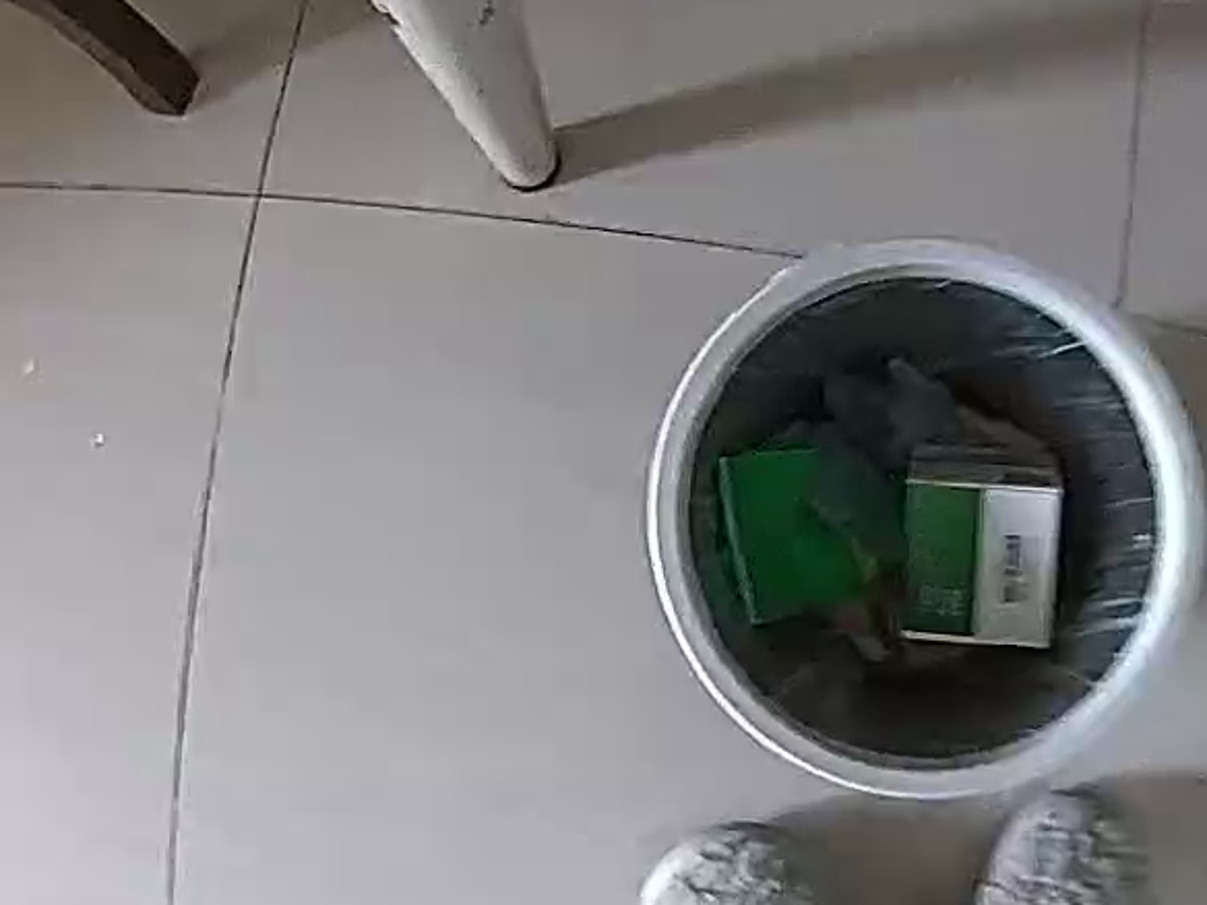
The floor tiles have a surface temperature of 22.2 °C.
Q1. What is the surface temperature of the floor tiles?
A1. 22.2 °C

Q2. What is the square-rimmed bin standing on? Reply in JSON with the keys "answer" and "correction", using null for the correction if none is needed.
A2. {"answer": "a tiled floor", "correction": "The bin's rim is round, not square."}

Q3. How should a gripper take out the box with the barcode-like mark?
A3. Reach straight down through the opening and grip the box gently by its opposite sides, keeping clear of the plastic liner.

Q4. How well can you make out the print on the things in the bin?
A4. The image is soft and the inside of the bin is dim, so the small print can't be read.

Q5. I need the width of the white round trash bin at (1137, 534).
A5. 25.0 cm

